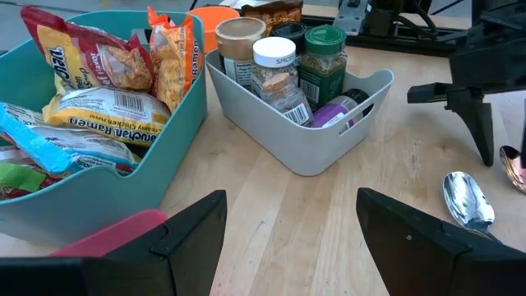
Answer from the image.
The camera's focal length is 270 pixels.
**What's the distance between the gripper's fingertips and the grey caddy at x=316, y=141? In m, please.**
0.144 meters.

